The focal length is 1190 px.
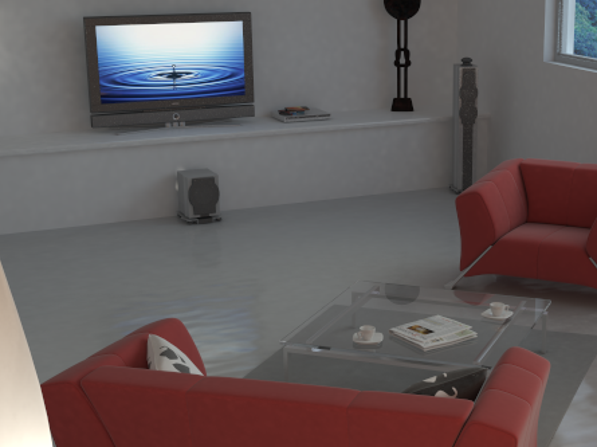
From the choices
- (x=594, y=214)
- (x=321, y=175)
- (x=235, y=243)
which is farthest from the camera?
(x=321, y=175)

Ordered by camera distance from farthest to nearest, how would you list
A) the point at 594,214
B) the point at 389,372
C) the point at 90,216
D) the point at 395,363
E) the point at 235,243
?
the point at 90,216, the point at 235,243, the point at 594,214, the point at 389,372, the point at 395,363

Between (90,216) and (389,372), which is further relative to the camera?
(90,216)

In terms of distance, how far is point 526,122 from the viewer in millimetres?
10050

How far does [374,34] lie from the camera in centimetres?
1074

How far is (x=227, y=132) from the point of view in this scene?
981 cm

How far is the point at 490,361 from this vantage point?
5.65 m

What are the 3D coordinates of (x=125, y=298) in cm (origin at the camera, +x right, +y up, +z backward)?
(-109, -48, -773)

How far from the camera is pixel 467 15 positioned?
10.8 metres

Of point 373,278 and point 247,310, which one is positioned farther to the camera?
point 373,278

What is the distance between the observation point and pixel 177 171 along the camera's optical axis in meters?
9.70

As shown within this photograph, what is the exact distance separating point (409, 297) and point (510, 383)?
234 cm

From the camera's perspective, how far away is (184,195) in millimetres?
9542

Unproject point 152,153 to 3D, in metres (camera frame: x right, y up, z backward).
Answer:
(-1.14, 0.55, -9.64)

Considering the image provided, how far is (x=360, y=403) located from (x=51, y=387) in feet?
3.78

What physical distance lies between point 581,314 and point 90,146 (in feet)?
13.6

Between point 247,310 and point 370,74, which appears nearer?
point 247,310

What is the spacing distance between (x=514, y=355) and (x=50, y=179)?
5559mm

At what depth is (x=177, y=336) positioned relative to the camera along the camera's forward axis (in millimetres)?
5133

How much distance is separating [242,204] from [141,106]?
1.13 m

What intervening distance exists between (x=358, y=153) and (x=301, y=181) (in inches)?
22.5

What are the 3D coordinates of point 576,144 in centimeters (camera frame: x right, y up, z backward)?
(222, 64, -938)

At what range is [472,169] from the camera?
10.3 meters
